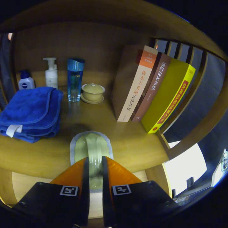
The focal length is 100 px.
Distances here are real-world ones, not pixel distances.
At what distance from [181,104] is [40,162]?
398mm

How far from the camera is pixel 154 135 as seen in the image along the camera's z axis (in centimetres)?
33.8

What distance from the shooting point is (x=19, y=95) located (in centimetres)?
21.1

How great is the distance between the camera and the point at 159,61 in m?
0.223

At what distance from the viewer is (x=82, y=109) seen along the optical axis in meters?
0.347

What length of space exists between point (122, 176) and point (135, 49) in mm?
315

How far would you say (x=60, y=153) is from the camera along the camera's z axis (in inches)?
7.86

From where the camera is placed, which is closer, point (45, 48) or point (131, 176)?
point (131, 176)

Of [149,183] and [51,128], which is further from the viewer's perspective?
[51,128]

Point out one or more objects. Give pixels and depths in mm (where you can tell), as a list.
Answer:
- blue clear tumbler (74, 79)
- saucer (93, 101): 368 mm
- small blue-capped bottle (26, 81): 251 mm
- white pump bottle (51, 74): 282 mm
- wooden countertop (41, 152): 181 mm
- folded blue towel (31, 112): 189 mm

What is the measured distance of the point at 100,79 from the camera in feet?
1.295

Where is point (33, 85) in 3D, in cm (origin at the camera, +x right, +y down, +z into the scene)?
(-29.5, -13.0, 28.8)

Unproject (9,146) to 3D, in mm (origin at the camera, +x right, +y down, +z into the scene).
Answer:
(-260, 97, 146)

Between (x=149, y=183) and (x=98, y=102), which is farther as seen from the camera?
(x=98, y=102)

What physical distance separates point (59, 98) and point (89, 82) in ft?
0.581

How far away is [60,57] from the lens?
0.277 metres

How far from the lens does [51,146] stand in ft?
0.672

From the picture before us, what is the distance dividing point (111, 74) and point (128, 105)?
7.21 inches
